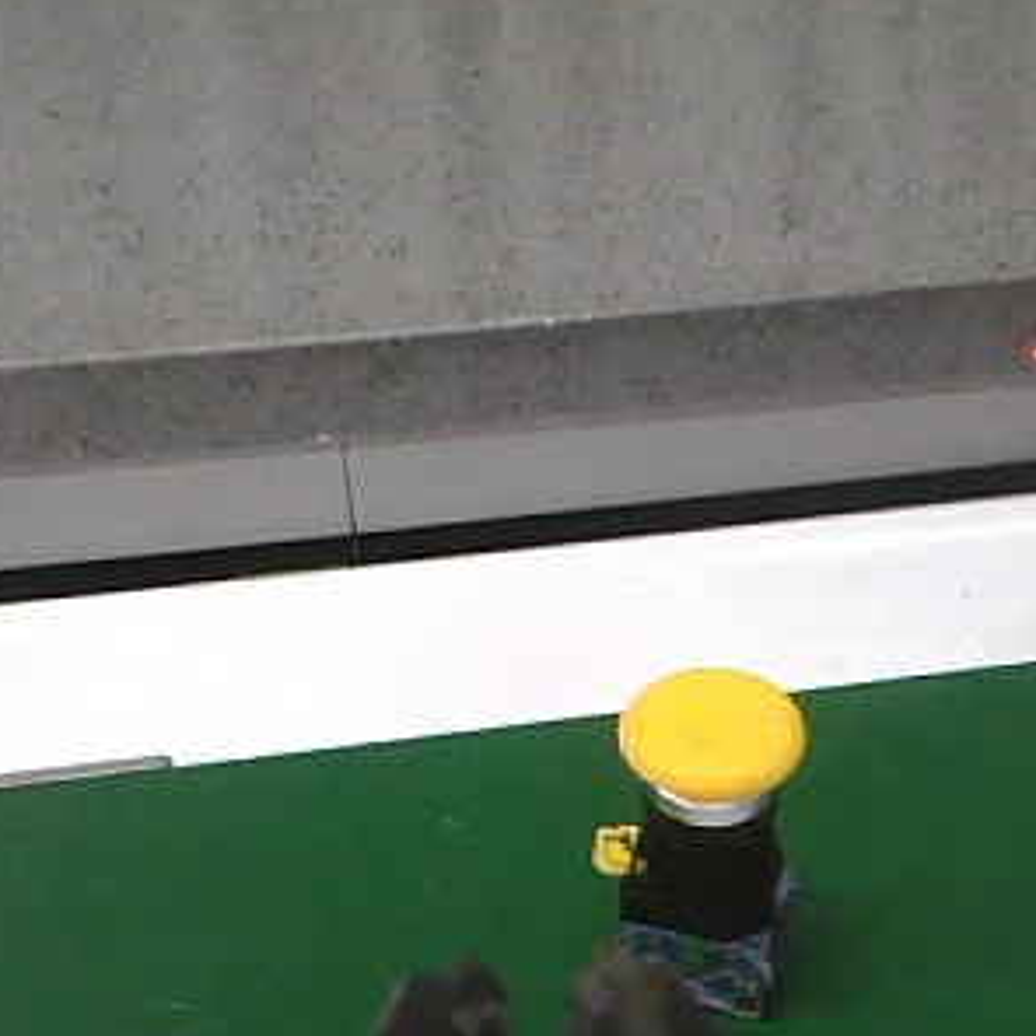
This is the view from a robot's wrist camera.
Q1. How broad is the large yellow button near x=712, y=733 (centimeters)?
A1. That'd be about 3.8 centimeters.

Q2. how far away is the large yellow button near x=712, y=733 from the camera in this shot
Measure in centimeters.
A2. Its depth is about 35.2 centimeters.

